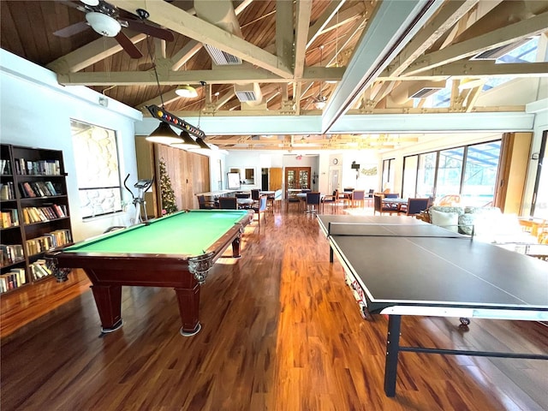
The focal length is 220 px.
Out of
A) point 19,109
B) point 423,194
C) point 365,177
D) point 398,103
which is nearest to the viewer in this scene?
point 19,109

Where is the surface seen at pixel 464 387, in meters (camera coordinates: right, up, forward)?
(1.31, -1.25, 1.49)

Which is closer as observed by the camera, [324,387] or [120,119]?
[324,387]

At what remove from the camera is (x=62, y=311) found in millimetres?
2330

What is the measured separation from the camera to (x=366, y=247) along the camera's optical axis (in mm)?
2020

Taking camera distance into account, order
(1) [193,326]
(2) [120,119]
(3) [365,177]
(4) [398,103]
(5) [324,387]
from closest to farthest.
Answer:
(5) [324,387]
(1) [193,326]
(2) [120,119]
(4) [398,103]
(3) [365,177]

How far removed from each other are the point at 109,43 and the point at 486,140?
8014mm

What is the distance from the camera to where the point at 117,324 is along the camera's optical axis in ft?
6.85

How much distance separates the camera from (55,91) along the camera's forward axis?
10.6 ft

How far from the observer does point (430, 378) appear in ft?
5.12

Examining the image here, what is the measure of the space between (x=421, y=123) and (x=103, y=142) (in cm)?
681

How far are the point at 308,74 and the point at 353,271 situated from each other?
8.91 ft

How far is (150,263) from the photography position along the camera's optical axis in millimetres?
1688

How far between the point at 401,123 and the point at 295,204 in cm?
642

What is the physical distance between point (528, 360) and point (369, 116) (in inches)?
183

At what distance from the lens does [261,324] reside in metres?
2.12

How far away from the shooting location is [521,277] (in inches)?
53.7

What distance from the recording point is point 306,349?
71.5 inches

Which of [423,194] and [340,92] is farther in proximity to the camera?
[423,194]

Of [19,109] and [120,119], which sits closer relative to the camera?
[19,109]

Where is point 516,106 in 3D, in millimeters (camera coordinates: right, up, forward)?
(5066, 2064, 4523)

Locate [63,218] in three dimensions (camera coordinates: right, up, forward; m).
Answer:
(-3.18, -0.20, 3.28)

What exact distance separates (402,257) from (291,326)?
120 centimetres
